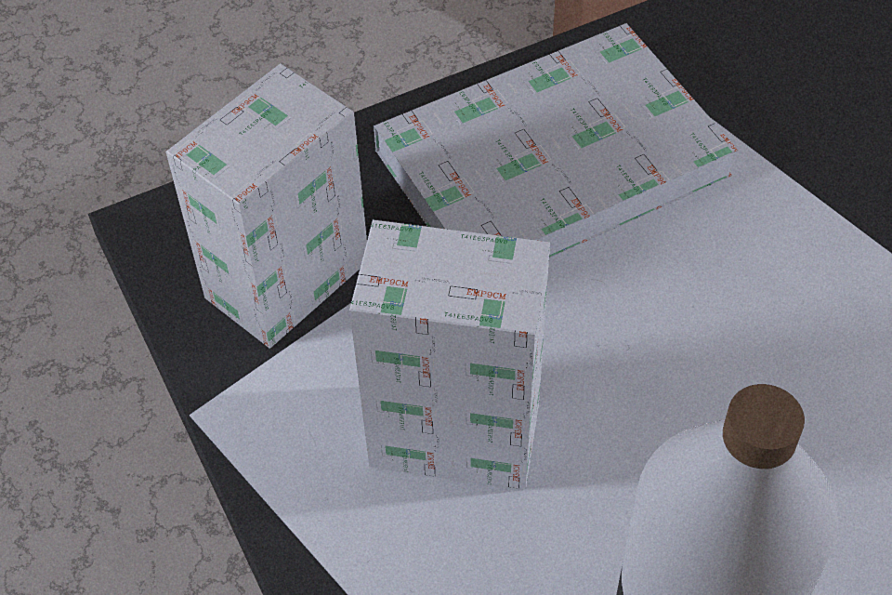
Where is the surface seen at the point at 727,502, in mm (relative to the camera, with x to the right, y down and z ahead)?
(115, 84, 579)

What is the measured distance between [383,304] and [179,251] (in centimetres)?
29.3

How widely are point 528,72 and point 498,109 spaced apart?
0.144ft

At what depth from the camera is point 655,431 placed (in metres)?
0.91

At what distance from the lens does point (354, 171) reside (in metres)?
0.92

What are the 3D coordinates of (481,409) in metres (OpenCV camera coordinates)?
(0.021, 0.065, 0.820)

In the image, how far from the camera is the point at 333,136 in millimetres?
871

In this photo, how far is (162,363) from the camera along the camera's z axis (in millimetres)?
952

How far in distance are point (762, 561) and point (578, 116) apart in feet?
1.67

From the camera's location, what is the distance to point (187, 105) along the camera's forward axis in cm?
238.0

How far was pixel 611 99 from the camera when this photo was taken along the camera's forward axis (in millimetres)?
1044

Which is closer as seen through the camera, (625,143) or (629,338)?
(629,338)

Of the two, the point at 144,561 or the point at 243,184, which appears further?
the point at 144,561

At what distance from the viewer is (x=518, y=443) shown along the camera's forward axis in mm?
845

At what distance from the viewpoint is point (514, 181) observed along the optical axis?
3.281 ft

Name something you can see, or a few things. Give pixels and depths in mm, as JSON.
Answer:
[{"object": "book", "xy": [557, 146], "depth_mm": 1019}]

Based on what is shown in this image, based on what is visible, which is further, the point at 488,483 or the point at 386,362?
the point at 488,483

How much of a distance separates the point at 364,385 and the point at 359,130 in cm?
30.7
